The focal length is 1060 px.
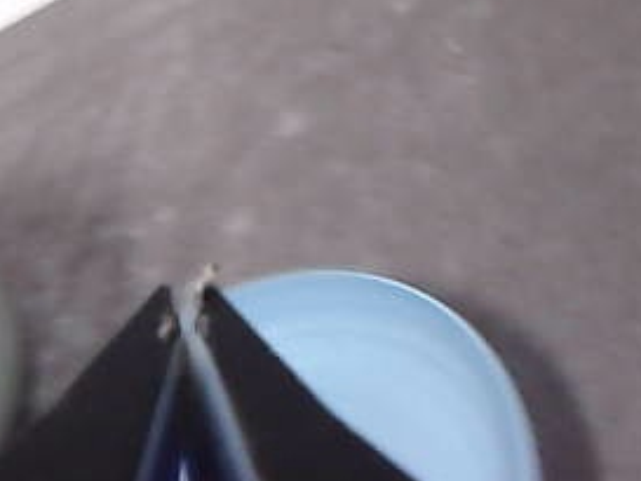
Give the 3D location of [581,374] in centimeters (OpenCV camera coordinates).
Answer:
(7.4, 3.8, 32.7)

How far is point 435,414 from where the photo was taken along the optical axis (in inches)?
13.26

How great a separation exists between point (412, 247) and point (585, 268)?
2.78 inches

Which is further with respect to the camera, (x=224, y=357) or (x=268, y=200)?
(x=268, y=200)

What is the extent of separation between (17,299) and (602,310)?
305mm

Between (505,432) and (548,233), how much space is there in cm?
8.8

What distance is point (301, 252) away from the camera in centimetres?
43.5

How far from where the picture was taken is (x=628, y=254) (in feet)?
1.142

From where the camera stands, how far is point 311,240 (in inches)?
17.22

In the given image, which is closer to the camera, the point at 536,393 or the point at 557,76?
the point at 536,393

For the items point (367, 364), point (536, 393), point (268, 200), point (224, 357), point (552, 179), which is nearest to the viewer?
point (224, 357)

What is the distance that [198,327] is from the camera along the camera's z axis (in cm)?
12.1

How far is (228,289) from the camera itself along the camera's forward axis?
0.413 metres

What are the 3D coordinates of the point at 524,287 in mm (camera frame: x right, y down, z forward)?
(66, 14, 361)

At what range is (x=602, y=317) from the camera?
1.104 ft

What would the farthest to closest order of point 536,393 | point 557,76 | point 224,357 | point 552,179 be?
1. point 557,76
2. point 552,179
3. point 536,393
4. point 224,357

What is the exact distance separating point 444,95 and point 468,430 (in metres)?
0.178

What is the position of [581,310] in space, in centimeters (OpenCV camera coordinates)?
(7.9, 2.1, 34.3)

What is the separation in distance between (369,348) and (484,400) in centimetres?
5.5

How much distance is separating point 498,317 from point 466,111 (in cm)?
11.6

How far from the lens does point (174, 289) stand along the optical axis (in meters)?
0.462

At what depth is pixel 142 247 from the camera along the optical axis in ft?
1.648

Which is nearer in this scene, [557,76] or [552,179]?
[552,179]
